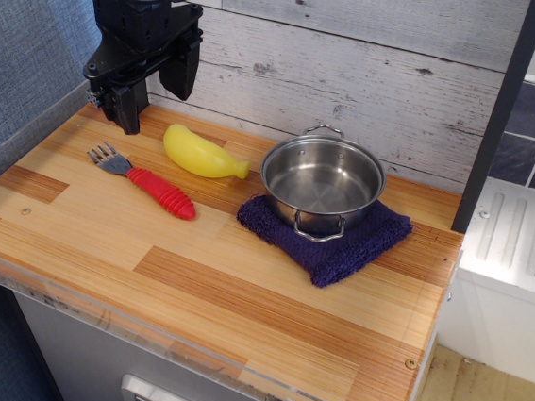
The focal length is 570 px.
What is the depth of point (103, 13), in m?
0.37
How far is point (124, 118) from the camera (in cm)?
39.3
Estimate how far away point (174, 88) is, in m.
0.44
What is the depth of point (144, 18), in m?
0.35
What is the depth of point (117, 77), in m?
0.37
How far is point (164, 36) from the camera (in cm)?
37.5
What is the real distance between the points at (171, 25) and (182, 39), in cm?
3.1
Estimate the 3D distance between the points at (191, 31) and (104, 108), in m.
0.08
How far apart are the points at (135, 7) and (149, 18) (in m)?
0.01
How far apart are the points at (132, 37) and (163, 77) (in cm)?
8.0
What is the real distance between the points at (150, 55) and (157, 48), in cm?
0.7
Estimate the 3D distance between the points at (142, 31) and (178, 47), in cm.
5.4
